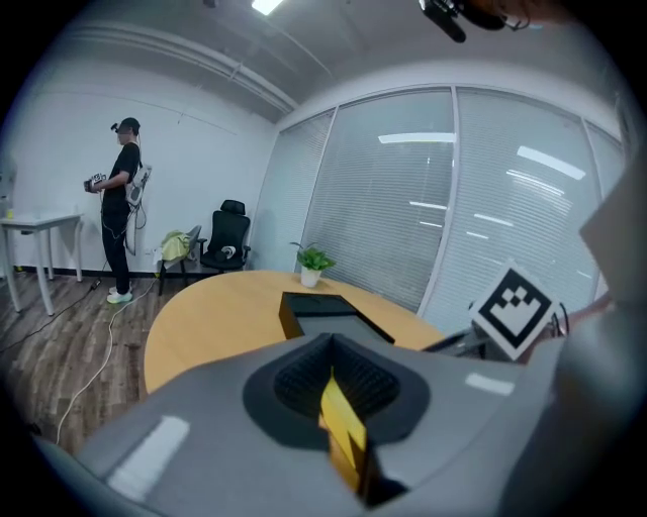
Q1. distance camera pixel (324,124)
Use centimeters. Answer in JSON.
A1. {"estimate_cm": 130.1}

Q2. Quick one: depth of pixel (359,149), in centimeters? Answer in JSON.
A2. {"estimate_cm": 104.8}

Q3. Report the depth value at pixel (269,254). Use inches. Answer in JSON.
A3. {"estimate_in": 66.9}

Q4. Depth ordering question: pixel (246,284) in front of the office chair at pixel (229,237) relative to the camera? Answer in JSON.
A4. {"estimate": true}

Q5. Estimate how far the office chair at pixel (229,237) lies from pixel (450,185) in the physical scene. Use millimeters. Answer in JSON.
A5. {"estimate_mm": 2304}

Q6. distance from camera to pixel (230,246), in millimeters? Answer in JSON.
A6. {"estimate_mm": 1807}

